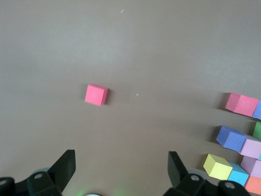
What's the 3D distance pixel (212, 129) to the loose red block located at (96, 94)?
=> 448 millimeters
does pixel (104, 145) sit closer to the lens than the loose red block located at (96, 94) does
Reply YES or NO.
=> NO
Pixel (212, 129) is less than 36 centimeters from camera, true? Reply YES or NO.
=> NO
